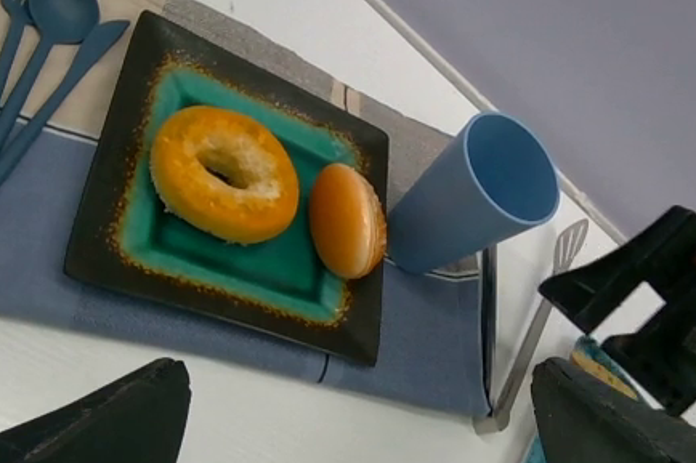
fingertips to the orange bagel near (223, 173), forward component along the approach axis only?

237 mm

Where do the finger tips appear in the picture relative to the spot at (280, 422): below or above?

above

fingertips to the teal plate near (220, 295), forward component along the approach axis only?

167 mm

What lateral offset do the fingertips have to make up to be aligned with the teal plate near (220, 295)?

left: 95 mm

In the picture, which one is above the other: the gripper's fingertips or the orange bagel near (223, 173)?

the orange bagel near (223, 173)

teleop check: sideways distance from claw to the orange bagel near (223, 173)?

left: 97 mm

